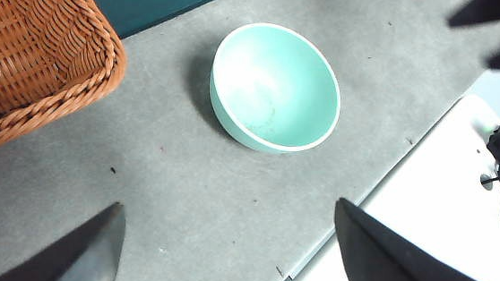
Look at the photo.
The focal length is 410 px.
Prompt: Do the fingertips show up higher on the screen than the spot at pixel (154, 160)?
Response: Nope.

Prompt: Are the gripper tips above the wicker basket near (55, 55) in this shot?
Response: Nope.

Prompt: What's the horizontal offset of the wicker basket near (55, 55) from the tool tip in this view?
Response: 5.5 inches left.

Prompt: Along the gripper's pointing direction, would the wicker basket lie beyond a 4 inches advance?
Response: Yep.

